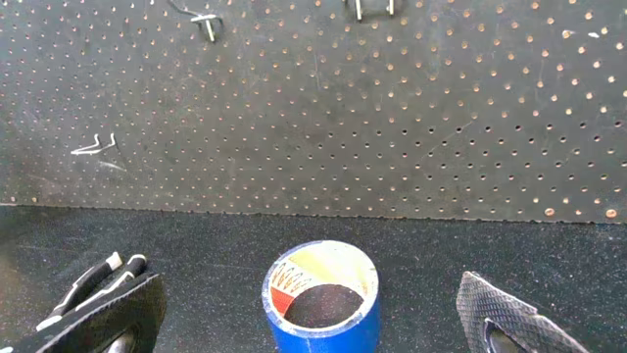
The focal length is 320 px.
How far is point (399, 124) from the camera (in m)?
0.33
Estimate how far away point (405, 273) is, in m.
0.30
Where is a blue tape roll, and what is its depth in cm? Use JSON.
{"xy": [351, 336], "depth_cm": 20.6}
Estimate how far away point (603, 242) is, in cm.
29.8
